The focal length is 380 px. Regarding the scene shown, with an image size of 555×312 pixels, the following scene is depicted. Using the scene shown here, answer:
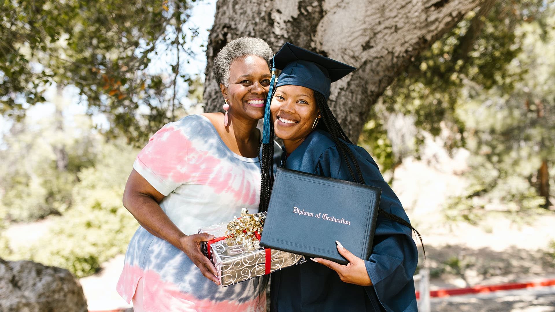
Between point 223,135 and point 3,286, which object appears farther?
point 3,286

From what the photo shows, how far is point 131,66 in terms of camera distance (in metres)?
3.92

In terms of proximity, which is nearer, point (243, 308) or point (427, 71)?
point (243, 308)

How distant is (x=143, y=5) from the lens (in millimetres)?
4176

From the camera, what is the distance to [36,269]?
11.0ft

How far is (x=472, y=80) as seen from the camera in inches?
269

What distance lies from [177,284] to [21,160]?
22767 mm

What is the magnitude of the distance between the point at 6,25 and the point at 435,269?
8890mm

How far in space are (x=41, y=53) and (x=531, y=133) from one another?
588 inches

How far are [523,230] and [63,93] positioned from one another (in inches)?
812

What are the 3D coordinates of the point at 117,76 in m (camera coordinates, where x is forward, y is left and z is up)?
(3.91, 1.65, 0.82)

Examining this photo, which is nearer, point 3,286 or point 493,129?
point 3,286

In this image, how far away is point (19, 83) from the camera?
13.7 ft

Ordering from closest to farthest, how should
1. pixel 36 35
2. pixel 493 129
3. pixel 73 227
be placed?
pixel 36 35 < pixel 73 227 < pixel 493 129

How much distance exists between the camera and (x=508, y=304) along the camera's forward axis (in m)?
6.71

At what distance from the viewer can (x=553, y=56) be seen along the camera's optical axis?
11.4m

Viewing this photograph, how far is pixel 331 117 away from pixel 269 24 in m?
1.18

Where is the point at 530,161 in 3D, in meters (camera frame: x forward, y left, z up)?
(13.55, -9.06, -0.20)

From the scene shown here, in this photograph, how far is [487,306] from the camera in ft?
22.0

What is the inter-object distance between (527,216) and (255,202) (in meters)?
14.1

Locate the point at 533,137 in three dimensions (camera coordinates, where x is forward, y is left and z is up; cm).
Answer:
(1319, -894, 66)

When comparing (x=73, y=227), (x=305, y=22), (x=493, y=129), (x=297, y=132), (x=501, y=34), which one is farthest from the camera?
(x=493, y=129)

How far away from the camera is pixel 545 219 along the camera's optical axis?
13430 millimetres
